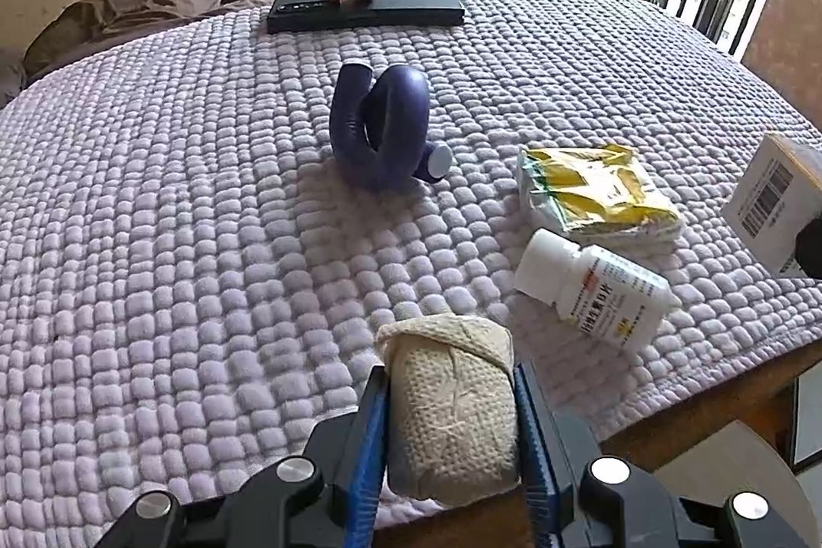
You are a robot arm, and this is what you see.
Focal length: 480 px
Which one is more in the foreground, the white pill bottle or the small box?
The small box.

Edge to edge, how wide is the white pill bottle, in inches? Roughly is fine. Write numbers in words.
One inch.

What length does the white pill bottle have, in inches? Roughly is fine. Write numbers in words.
Two inches.

